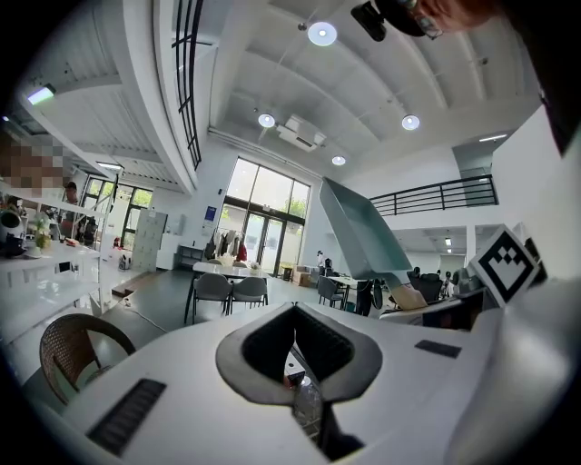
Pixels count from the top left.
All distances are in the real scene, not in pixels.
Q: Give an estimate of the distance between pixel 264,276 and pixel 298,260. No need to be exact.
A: ~3.6 m
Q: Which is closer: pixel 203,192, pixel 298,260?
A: pixel 203,192
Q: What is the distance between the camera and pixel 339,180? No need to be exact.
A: ~6.1 m
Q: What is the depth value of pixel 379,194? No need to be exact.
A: ~4.4 m
